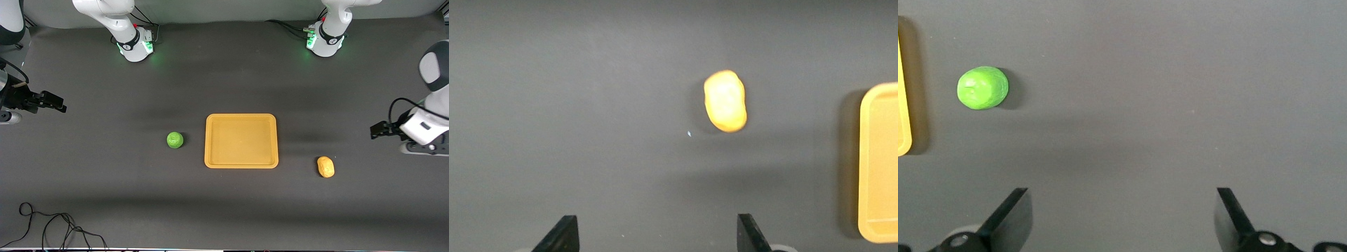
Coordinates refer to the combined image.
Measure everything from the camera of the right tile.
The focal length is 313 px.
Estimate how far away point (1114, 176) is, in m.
0.612
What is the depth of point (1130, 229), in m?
0.635
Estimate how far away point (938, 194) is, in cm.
62.7
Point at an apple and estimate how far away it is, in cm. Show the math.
Pixel: (981, 88)
Endpoints: (983, 66), (983, 109)
Apparent size = 109 - 66 = 43 px
Real size ≈ 7.5 cm
Depth = focal length * real size / apparent size = 313 * 7.5 / 43 = 54.6 cm
